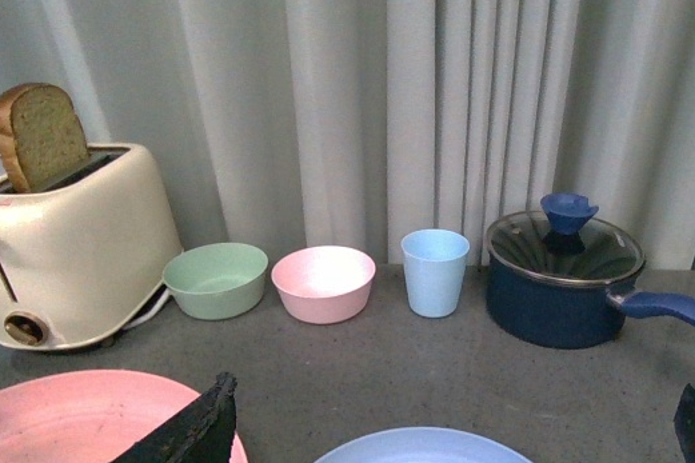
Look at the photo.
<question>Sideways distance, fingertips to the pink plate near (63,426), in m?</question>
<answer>left by 0.286</answer>
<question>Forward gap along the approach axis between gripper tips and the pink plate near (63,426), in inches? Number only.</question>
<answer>9.1</answer>
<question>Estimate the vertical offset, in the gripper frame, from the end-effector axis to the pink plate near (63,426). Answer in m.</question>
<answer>down by 0.244</answer>
